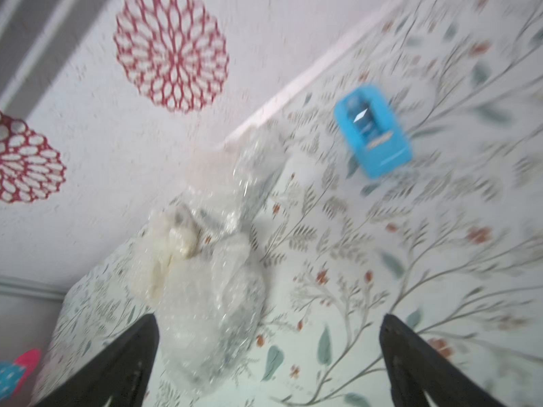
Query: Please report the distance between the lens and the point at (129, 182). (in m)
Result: Approximately 0.507 m.
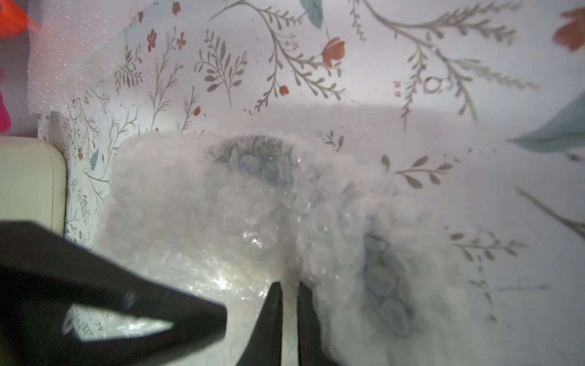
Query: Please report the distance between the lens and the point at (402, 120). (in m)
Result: Approximately 0.086 m.
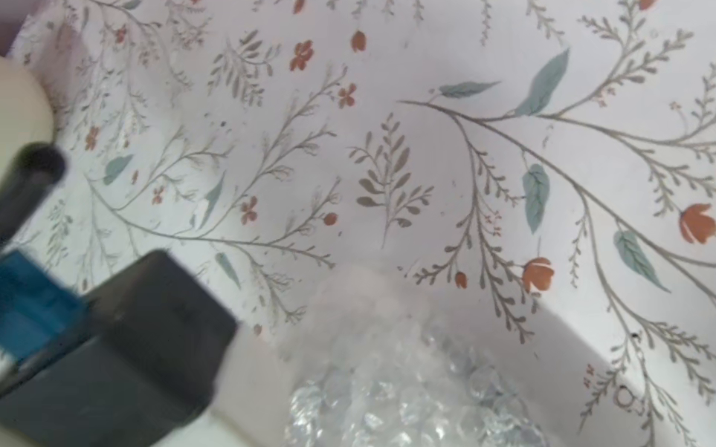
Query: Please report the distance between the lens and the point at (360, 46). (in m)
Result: Approximately 0.250 m.
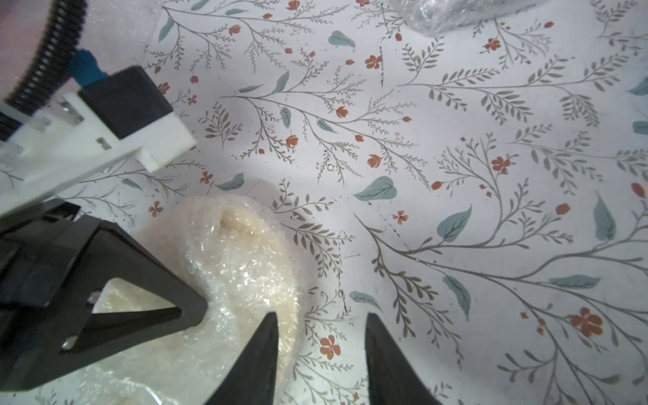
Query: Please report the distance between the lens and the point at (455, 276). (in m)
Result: Approximately 0.162 m.
